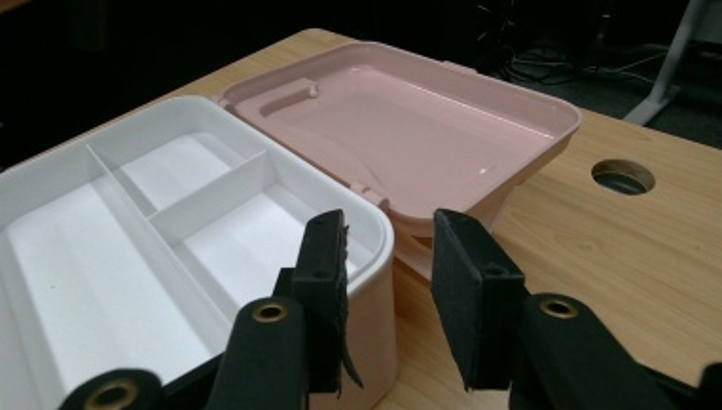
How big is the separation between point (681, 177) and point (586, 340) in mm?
389

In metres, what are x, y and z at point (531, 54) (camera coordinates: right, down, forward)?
(0.792, -0.701, 1.936)

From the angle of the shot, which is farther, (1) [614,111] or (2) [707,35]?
(1) [614,111]

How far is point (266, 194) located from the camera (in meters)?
0.241

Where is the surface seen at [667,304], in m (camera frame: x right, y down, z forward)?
(0.206, 0.067, 0.276)

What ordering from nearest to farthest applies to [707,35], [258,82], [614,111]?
[258,82] → [707,35] → [614,111]

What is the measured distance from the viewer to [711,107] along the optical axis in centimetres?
150.5

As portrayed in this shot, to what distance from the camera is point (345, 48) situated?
374mm

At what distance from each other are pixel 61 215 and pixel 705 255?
0.439 meters

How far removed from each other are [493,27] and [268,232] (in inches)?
73.33

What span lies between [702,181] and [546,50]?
1.823m

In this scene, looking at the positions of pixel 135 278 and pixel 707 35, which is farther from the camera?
pixel 707 35

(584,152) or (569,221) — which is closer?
(569,221)

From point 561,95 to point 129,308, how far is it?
1.826m

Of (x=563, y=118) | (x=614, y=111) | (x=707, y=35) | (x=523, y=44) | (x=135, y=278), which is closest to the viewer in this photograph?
(x=135, y=278)

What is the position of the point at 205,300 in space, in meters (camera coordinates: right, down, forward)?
(-0.070, 0.043, 0.183)

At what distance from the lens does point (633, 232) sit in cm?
32.4

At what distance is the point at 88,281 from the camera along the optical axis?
0.680 ft

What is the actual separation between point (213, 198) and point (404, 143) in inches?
5.38

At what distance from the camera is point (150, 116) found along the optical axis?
0.920 ft

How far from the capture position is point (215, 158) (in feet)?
0.888

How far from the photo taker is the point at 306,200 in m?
0.229

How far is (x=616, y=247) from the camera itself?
0.315m
